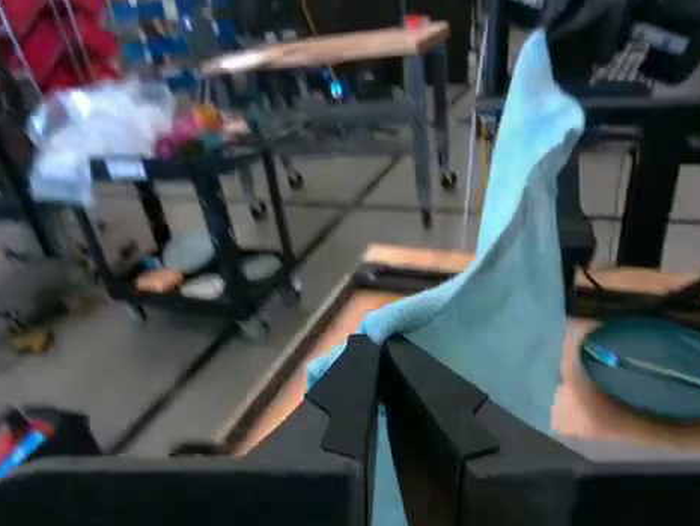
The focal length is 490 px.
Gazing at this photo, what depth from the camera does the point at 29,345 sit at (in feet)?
7.457

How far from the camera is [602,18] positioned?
39.9 cm

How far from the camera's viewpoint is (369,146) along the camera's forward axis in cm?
325.4

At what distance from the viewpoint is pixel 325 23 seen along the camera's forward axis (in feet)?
10.911

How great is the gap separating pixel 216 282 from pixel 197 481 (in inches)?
89.28

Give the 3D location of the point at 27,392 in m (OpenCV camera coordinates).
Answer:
(-1.377, 0.553, 2.012)

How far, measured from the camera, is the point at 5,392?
6.650 feet

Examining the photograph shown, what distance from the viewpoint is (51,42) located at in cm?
300.3

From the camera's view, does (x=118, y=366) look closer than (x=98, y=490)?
No

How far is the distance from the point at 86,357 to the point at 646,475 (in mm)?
2494

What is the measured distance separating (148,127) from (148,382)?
1024 millimetres

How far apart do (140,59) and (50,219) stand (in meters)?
1.106

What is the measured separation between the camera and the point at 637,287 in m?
0.866

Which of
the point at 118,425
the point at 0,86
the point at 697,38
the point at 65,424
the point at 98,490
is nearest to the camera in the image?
the point at 98,490

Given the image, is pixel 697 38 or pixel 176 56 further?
pixel 176 56

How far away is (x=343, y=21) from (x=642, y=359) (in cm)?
315.8

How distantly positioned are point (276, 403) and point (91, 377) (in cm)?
168.1

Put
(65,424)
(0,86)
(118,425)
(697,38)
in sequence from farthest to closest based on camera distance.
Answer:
(0,86) → (118,425) → (65,424) → (697,38)

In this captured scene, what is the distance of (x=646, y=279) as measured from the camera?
2.889ft

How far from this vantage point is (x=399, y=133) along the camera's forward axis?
3.376 m

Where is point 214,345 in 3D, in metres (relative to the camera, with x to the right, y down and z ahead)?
(-0.610, 0.372, 2.167)

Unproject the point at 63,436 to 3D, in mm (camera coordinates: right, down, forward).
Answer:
(-690, 418, 1138)
